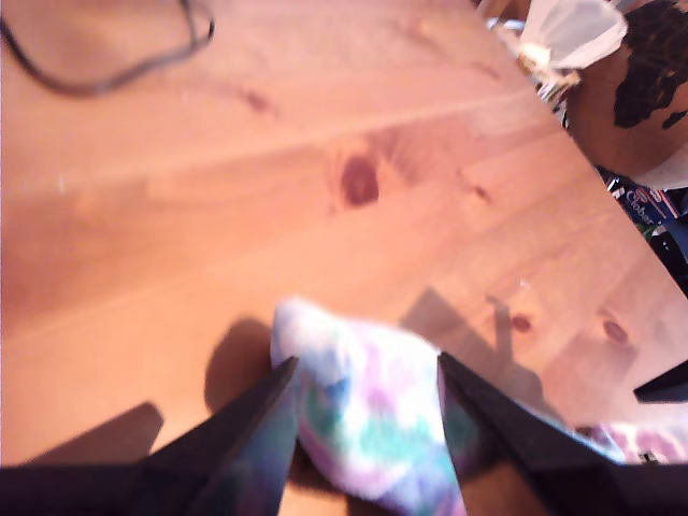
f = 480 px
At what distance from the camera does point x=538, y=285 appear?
34.0 centimetres

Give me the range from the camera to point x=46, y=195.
18.5 centimetres

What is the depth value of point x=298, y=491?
18.6 centimetres

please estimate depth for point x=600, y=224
43.9 centimetres

